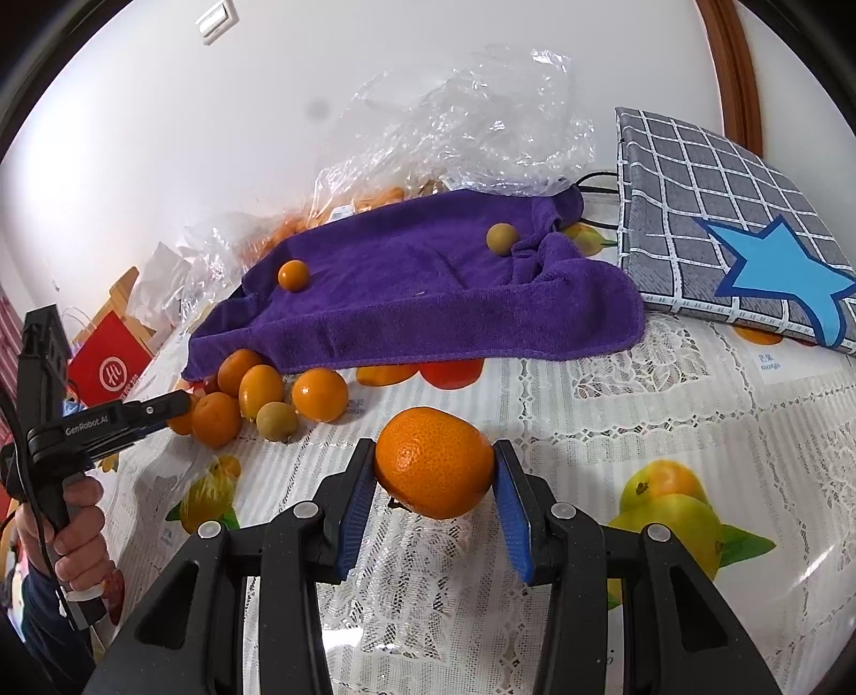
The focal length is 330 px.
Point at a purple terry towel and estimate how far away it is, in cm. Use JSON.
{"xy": [408, 283], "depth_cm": 26.3}
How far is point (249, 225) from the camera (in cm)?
43.9
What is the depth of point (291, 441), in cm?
18.5
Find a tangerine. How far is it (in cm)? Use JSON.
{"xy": [319, 392], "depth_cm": 17.3}
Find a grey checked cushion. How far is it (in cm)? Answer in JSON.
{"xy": [682, 175], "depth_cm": 20.9}
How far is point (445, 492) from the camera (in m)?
0.098
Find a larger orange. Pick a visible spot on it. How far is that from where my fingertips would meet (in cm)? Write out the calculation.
Where the fingertips would meet: at (437, 455), depth ≈ 12.9 cm
Larger orange: at (432, 459), depth ≈ 9.9 cm
Ahead = object depth - fingertip depth = 9.9 - 12.9 = -3.0 cm
Right of the fingertips ≈ -0.2 cm
Down from the fingertips ≈ -0.7 cm
Straight-line distance = sqrt(ahead^2 + right^2 + down^2) = sqrt((-3.0)^2 + (-0.2)^2 + (-0.7)^2) = 3.1 cm
